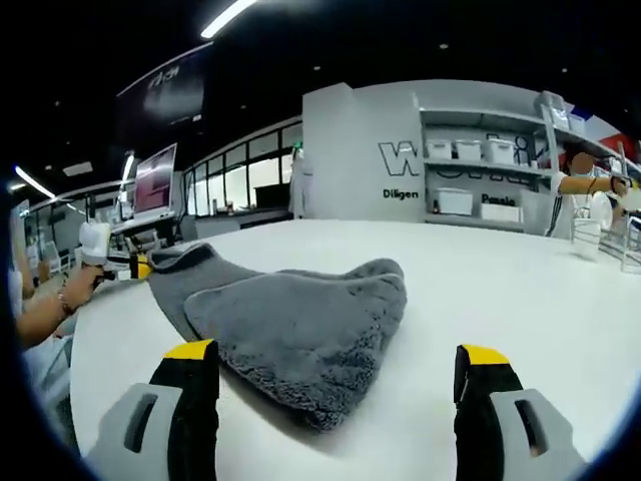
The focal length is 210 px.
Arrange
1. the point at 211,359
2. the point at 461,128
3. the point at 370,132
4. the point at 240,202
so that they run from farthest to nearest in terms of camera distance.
1. the point at 240,202
2. the point at 370,132
3. the point at 461,128
4. the point at 211,359

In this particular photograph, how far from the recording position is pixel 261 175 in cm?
430.2

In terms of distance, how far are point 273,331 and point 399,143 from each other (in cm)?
281.9

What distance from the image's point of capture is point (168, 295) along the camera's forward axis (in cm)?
24.1

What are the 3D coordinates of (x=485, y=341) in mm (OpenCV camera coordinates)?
(148, 89, 154)

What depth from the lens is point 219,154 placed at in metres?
4.824

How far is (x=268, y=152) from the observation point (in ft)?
13.365

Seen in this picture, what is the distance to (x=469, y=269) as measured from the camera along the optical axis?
1.132ft

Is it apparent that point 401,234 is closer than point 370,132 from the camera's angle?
Yes

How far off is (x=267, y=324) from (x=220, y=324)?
1.85 inches

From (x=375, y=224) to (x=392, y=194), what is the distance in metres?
1.883

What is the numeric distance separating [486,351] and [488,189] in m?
2.753

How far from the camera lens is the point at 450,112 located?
5.218 ft

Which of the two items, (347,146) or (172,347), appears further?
(347,146)

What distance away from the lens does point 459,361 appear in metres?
0.082

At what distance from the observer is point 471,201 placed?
1862mm

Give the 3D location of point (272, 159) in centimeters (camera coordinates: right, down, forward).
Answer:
(-126.6, -190.8, 406.7)
